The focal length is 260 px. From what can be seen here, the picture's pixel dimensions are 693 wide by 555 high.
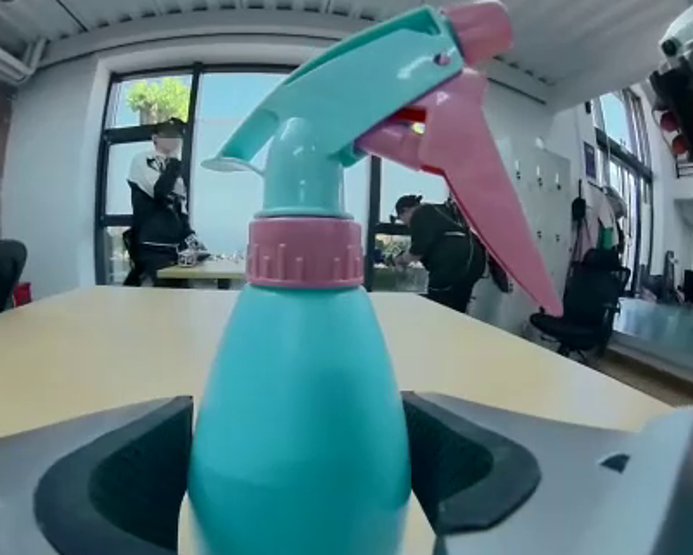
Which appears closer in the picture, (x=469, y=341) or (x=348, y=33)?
(x=469, y=341)

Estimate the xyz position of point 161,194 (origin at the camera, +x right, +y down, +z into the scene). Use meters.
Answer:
(-1.146, -0.531, 1.338)

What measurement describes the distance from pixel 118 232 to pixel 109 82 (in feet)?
5.138

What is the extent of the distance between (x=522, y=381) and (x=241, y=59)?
2.869m

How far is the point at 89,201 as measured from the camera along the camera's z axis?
161.0 centimetres

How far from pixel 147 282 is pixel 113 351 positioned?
55.42 inches

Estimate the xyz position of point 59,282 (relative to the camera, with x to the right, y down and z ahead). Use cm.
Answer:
(-259.7, 7.3, 152.9)

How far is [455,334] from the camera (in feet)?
1.648

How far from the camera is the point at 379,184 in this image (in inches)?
95.16

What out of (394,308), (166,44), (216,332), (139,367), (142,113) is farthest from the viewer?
(142,113)

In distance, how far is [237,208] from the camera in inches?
85.21

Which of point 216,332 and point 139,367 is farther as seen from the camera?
point 216,332

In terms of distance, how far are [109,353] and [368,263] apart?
231.8cm

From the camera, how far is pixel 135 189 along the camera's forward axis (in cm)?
128.2

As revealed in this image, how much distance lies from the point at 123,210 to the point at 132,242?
959 mm

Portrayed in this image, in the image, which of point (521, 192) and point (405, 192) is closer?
point (521, 192)

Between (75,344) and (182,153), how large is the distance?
7.503 feet

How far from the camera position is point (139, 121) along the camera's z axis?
1.763 meters

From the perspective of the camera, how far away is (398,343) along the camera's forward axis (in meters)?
0.448

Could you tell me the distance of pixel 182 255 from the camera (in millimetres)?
1319

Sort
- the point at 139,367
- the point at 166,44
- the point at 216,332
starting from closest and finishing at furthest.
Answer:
the point at 139,367 < the point at 216,332 < the point at 166,44

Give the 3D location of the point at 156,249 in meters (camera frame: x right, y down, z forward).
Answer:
(-1.171, -0.171, 1.349)

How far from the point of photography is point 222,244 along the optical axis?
2181 mm
